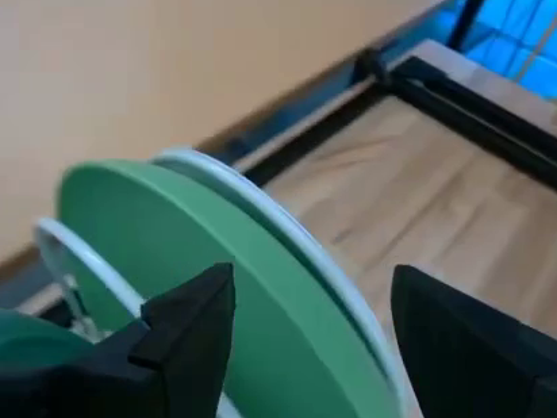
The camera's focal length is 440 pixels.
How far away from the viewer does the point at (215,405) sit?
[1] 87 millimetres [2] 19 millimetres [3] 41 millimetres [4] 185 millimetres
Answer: 1
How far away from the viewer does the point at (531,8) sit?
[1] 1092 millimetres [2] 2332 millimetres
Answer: 2
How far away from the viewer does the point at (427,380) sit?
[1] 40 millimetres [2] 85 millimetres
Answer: 2
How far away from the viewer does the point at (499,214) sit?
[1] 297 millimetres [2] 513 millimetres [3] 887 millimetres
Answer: 2
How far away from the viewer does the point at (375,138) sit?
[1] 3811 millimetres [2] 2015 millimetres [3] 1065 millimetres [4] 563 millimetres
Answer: 4
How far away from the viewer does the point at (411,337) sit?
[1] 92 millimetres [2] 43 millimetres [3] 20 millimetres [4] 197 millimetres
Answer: 1
